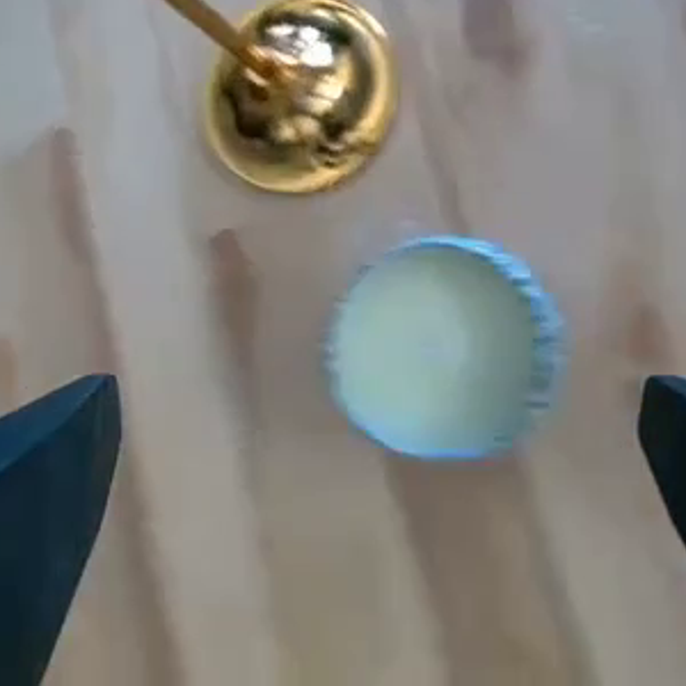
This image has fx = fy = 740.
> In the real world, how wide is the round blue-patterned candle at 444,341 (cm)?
6 centimeters
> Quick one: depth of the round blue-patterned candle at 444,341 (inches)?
8 inches
